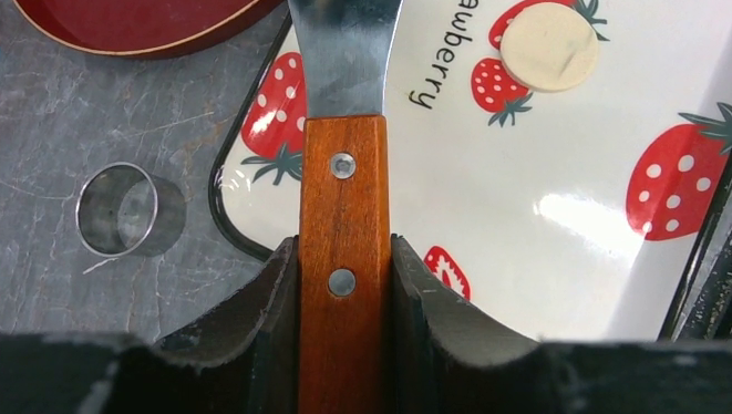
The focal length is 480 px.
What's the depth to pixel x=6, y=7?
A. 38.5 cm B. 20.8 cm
A.
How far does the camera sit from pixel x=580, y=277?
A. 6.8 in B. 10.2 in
B.
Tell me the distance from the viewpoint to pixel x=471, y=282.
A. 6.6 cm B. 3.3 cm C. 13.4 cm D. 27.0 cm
D.
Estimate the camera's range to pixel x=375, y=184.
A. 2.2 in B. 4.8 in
B.
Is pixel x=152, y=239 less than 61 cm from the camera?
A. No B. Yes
B.
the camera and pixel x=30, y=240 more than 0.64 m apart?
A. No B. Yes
A.
